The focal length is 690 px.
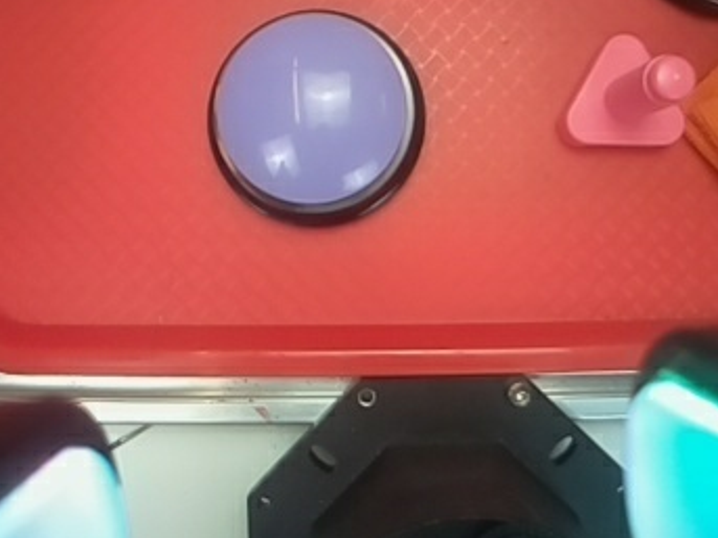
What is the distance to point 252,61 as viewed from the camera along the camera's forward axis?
0.25m

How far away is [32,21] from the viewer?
11.19 inches

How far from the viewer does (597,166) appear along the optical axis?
0.28 m

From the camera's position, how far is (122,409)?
0.29 m

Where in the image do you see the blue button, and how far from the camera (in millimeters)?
(312, 114), 250 millimeters

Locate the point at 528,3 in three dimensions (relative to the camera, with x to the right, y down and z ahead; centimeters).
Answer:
(7.2, -11.2, 28.0)

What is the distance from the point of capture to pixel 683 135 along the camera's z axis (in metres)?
0.28

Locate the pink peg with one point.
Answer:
(635, 95)

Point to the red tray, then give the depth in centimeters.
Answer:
[379,340], 28.0 centimeters

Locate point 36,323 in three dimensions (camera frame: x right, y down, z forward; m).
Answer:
(-0.133, 0.023, 0.290)

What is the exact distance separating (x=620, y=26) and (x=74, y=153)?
23.7cm

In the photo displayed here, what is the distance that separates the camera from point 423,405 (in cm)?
26.8

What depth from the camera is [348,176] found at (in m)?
0.26

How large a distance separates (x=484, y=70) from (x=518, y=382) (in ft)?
0.42

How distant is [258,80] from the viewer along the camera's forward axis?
0.25 m

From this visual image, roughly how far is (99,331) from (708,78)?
10.70 inches

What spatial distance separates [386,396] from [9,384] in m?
0.16
